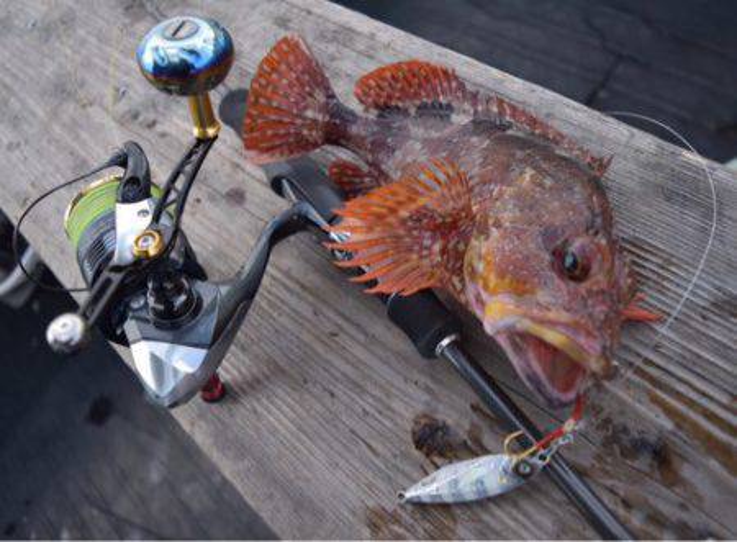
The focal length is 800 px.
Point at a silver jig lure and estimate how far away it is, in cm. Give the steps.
Pixel: (483, 475)
Edge pixels: (402, 501), (572, 439)
Size in pixels = √((572 - 402)² + (501 - 439)²) = 181 px
Physical size ≈ 7.0 cm
Depth = focal length × physical size / size in pixels = 800 × 7.0 / 181 = 30.9 cm
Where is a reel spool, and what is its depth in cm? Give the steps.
Pixel: (95, 225)
Edge pixels: (82, 277), (108, 176)
Size in pixels = √((108 - 82)² + (277 - 176)²) = 104 px
Physical size ≈ 4.5 cm
Depth = focal length × physical size / size in pixels = 800 × 4.5 / 104 = 34.6 cm
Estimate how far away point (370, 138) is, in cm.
38.5
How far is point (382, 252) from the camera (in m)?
0.332
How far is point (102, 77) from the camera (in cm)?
47.7
